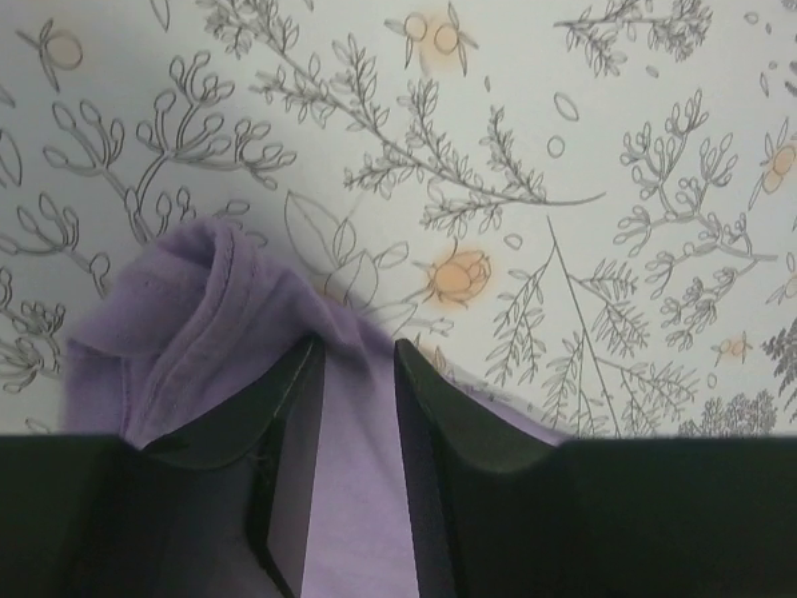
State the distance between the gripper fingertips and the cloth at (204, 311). around 4.2 cm
